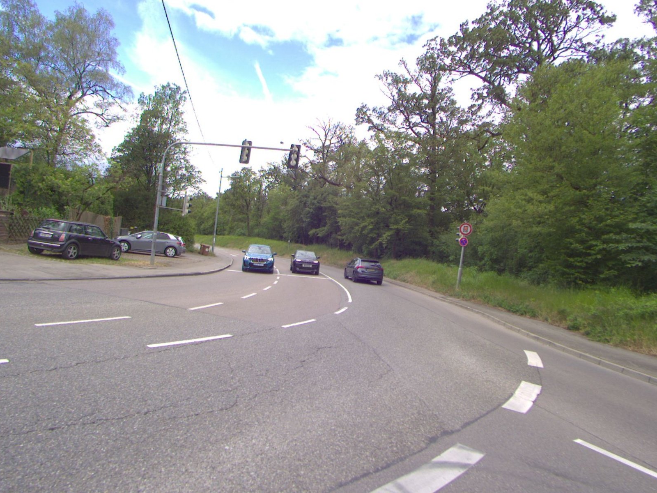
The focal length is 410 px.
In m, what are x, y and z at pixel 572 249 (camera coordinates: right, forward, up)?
(9.22, 15.38, -0.13)

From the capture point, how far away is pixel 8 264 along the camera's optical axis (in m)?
11.5

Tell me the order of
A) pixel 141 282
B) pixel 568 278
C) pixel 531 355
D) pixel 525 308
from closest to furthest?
1. pixel 531 355
2. pixel 141 282
3. pixel 525 308
4. pixel 568 278

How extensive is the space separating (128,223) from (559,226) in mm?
34073

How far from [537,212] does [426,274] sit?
11.1 meters

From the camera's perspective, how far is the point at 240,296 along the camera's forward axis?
39.5 feet

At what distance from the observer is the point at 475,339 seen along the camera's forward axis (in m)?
9.09

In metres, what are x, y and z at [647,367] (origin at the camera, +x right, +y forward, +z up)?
(6.08, 7.71, -2.22)

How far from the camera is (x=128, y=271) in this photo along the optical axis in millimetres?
14376

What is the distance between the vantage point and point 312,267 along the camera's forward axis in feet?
86.1

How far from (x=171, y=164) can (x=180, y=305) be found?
32098 mm

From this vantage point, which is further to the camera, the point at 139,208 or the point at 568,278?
the point at 139,208

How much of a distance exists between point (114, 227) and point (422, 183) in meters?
27.1

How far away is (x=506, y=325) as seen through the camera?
12.0 m

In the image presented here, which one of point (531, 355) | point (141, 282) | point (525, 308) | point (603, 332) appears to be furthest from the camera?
point (525, 308)

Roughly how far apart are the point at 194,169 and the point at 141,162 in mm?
6254

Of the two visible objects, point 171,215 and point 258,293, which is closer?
point 258,293

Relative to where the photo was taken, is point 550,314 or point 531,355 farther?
point 550,314

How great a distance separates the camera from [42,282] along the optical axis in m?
10.3

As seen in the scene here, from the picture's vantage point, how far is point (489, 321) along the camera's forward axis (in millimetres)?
12620

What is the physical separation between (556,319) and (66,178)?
2389 centimetres

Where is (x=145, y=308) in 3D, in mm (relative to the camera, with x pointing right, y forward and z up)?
(-3707, 8168, -1206)

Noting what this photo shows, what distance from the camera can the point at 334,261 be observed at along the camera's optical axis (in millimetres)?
46346
